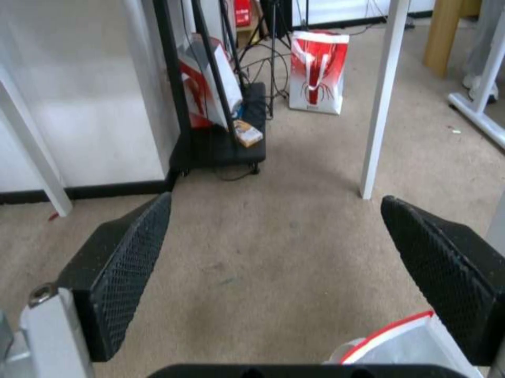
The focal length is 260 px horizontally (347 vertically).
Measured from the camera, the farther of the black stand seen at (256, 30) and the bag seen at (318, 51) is the black stand.
